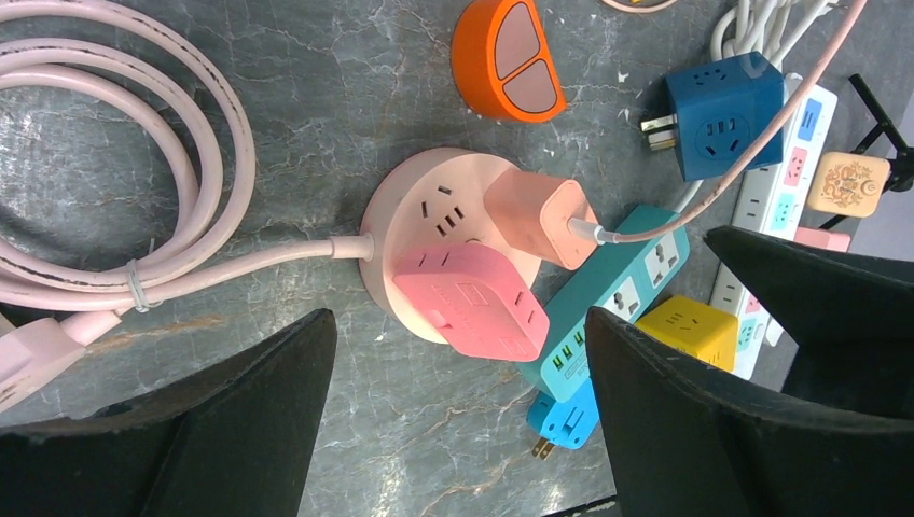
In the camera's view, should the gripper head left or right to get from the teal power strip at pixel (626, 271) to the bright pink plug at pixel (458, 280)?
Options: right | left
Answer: left
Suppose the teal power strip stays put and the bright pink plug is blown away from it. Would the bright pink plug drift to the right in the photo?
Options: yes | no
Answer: no
